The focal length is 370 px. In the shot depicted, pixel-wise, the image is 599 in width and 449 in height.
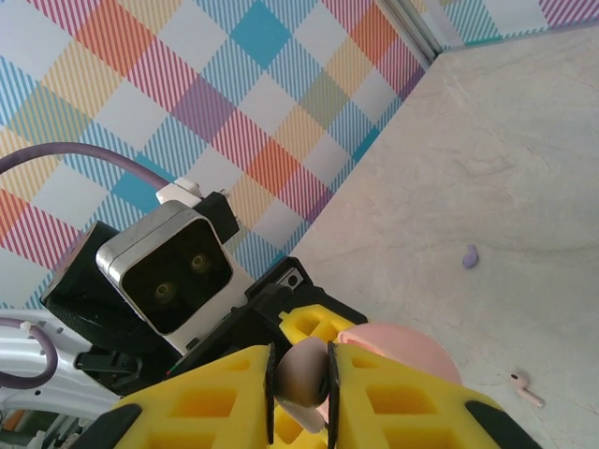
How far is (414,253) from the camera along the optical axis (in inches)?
20.29

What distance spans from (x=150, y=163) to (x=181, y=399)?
653mm

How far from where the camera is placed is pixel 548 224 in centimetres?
39.9

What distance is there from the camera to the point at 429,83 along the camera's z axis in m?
0.728

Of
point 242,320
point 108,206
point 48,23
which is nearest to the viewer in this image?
point 242,320

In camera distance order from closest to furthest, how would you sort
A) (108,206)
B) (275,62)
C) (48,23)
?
(48,23) < (108,206) < (275,62)

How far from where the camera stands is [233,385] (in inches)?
2.72

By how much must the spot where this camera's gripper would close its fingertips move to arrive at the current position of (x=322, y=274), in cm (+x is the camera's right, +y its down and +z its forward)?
(4.6, 5.0, 54.6)

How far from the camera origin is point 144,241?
0.448 ft

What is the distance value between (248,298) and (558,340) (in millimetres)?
307

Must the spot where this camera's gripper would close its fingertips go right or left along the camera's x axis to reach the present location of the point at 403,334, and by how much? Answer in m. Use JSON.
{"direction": "right", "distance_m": 0.034}

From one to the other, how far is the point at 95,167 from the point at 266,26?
1.297 feet

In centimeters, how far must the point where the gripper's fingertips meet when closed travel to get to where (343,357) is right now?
1.7

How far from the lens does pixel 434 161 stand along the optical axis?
589 millimetres

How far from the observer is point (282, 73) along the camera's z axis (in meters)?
0.707

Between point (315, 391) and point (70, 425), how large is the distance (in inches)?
52.97

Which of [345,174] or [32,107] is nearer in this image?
[32,107]

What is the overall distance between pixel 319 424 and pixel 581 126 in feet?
1.659

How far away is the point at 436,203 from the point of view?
1.761 feet

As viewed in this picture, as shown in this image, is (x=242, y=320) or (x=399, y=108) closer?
(x=242, y=320)

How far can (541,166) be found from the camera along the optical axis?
17.51 inches

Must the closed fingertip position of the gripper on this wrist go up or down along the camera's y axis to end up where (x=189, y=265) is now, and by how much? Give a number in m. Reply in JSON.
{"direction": "up", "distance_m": 0.019}

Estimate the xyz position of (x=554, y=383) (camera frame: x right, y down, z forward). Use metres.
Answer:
(0.226, 0.138, 0.318)

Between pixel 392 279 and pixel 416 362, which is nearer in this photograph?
pixel 416 362

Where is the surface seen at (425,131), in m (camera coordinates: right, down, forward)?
(0.231, -0.168, 0.651)

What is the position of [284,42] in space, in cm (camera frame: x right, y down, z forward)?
(-2.1, -34.7, 69.2)

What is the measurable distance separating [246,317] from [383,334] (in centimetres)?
7.5
